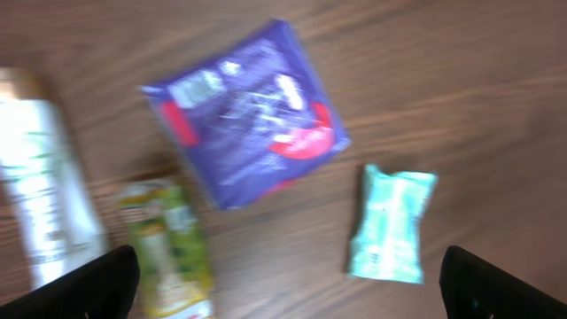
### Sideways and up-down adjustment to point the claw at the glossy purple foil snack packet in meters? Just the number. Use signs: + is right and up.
[-0.031, 0.007]

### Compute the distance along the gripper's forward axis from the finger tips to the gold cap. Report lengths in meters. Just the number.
0.145

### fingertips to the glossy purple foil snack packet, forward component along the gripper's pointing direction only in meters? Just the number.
0.150

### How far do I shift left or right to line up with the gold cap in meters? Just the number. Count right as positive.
-0.198

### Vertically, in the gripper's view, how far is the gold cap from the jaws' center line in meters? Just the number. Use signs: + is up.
0.027

